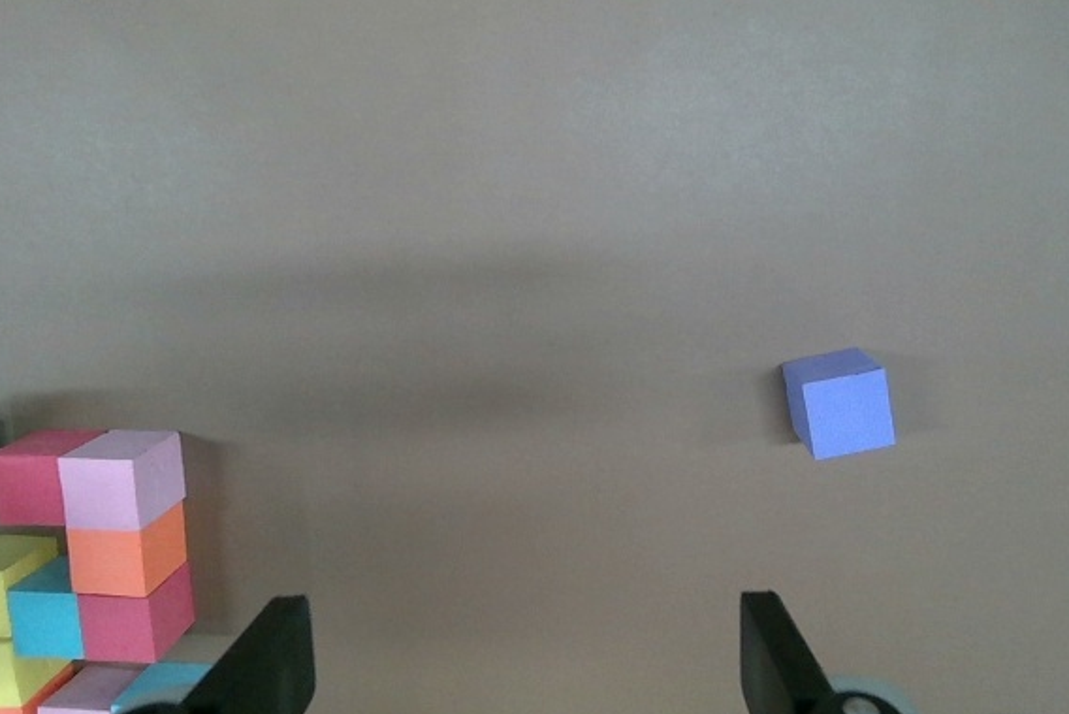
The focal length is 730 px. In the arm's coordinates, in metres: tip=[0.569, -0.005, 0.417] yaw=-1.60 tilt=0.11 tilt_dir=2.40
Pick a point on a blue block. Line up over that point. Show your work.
Blue block: pixel (838, 390)
Where the gripper would land: (595, 308)
Offset right in the picture: about 0.175 m
Offset up in the picture: about -0.051 m
Picture right, in the arm's axes = (cos(yaw), sin(yaw)) = (cos(-1.60), sin(-1.60)) = (-0.029, -1.000)
Picture up, in the arm's axes = (-sin(yaw), cos(yaw)) = (1.000, -0.029)
Move = offset right * picture right + offset up * picture up = 0.175 * (-0.029, -1.000) + (-0.051) * (1.000, -0.029) = (-0.056, -0.174) m
Goal = tip + move = (0.569, -0.005) + (-0.056, -0.174) = (0.513, -0.179) m
Distance to move = sqrt((-0.056)^2 + (-0.174)^2) = 0.183 m
Already lined up (within 0.02 m)? 0.183 >= 0.02, so no
